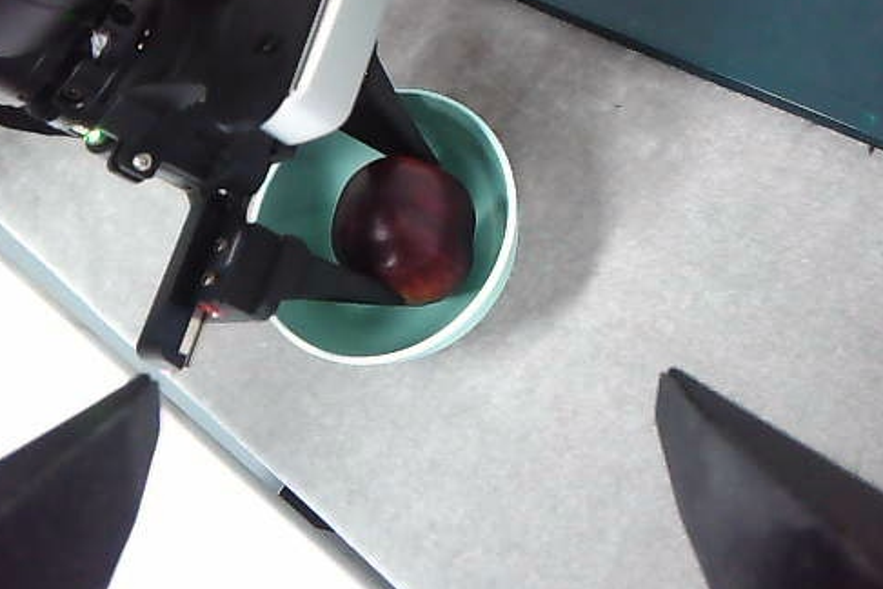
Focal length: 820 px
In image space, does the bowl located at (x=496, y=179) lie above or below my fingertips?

In the frame, the bowl located at (x=496, y=179) is above the fingertips.

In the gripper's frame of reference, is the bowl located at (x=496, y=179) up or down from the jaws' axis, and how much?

In gripper coordinates, the vertical correction needed to align with the bowl located at (x=496, y=179) is 0.040 m down.

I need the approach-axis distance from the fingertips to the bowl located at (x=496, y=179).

Counting only the direction the gripper points, the bowl is ahead of the jaw tips by 0.209 m.

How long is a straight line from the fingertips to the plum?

From the end effector fingertips to the plum it is 0.185 m.

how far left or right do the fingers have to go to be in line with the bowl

For the fingers to line up with the bowl, the hand should shift 0.035 m right.

